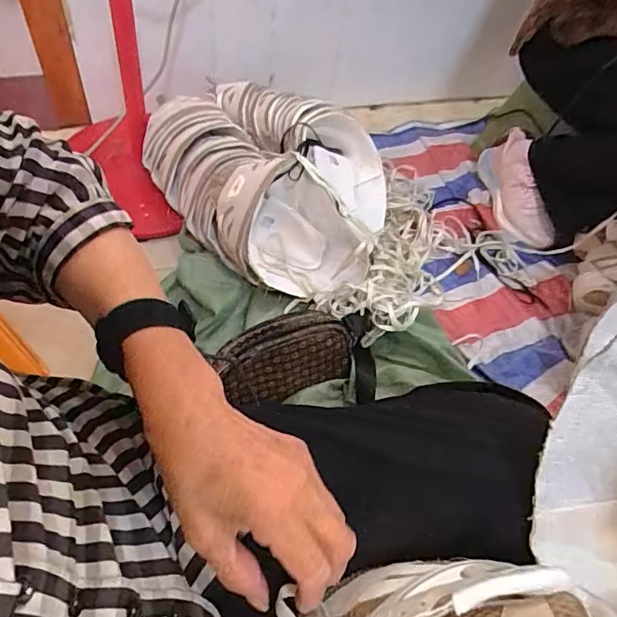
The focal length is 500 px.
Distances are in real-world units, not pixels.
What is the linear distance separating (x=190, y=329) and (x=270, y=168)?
60.4 centimetres

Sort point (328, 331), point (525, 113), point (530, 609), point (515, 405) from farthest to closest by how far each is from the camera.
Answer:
1. point (525, 113)
2. point (328, 331)
3. point (515, 405)
4. point (530, 609)

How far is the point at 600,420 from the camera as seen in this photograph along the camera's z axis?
0.275 m

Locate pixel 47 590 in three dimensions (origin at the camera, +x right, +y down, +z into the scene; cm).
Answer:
(-11.2, 12.1, 20.4)

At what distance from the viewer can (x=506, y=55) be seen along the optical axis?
1.212 meters

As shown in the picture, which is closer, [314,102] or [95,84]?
[314,102]

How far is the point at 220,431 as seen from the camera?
272 millimetres

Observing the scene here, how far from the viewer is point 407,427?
35.1 cm

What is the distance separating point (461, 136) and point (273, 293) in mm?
832

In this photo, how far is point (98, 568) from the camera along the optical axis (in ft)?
0.774

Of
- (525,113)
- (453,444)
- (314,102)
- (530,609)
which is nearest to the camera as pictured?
(530,609)

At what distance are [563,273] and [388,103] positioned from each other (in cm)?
80.7

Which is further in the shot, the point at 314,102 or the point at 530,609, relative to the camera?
the point at 314,102

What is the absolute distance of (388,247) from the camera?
1.002 m

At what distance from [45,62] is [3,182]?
3.688ft

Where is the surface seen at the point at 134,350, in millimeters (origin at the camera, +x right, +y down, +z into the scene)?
(-103, 25, 287)

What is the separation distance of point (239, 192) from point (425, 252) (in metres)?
0.420

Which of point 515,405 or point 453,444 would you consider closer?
point 453,444

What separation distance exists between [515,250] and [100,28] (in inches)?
41.21

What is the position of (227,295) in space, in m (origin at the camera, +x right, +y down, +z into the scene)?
(-0.154, -0.024, 0.926)

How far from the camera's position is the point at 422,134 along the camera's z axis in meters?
1.430

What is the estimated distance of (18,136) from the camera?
30.9 cm

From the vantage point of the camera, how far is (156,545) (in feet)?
0.913
